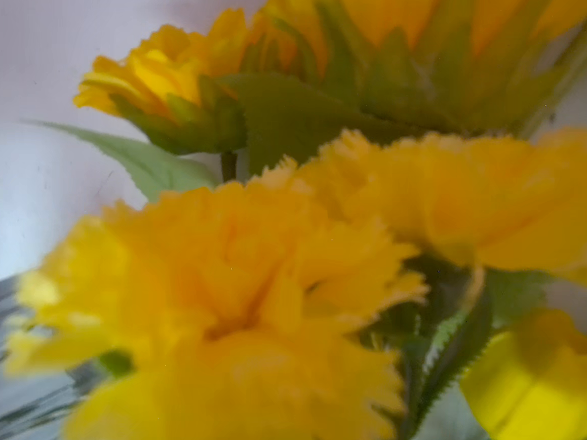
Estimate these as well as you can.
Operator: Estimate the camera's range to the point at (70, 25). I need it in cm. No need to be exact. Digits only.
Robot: 20
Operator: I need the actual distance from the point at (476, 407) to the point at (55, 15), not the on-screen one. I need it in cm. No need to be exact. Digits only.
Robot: 29
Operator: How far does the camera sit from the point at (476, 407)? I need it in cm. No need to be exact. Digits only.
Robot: 12
